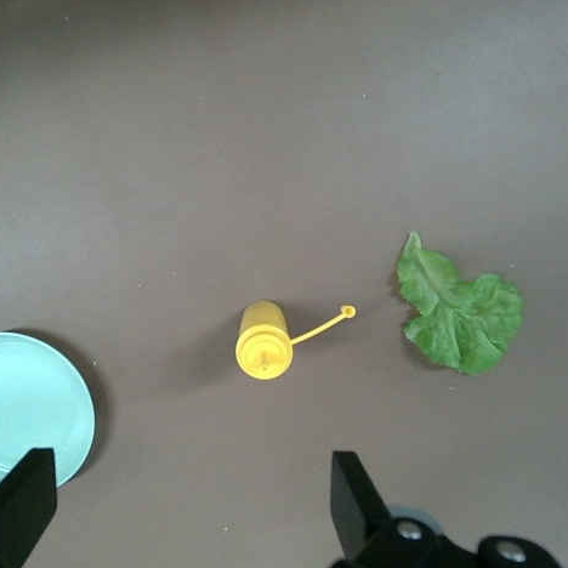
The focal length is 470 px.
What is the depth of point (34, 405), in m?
0.55
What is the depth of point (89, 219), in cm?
52.4
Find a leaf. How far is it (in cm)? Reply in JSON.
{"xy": [464, 328], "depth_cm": 50.9}
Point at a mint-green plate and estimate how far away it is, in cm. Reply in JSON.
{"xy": [5, 397], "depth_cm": 54.8}
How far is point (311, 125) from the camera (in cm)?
49.9
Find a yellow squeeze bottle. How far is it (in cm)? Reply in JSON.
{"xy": [265, 344], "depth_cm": 38.1}
